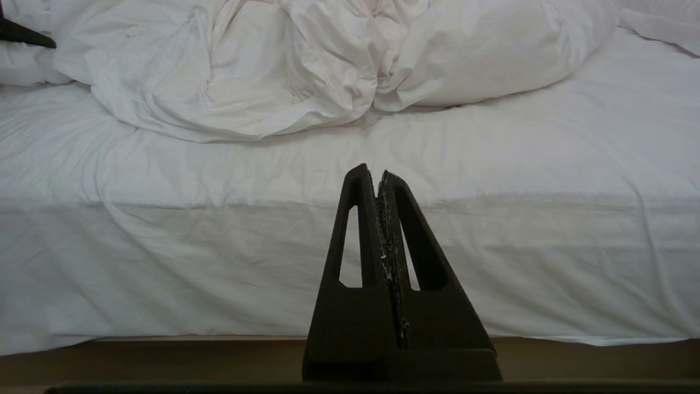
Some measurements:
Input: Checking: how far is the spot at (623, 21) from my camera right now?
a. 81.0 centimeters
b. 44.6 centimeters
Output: a
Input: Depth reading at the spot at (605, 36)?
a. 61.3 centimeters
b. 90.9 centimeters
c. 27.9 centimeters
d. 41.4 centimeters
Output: a
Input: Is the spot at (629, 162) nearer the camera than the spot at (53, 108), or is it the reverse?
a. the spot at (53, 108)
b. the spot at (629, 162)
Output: b
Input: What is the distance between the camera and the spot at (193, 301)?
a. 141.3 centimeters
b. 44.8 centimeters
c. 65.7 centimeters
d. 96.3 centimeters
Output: b
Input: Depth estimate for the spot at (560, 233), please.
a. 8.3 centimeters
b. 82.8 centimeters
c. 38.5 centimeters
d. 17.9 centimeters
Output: c
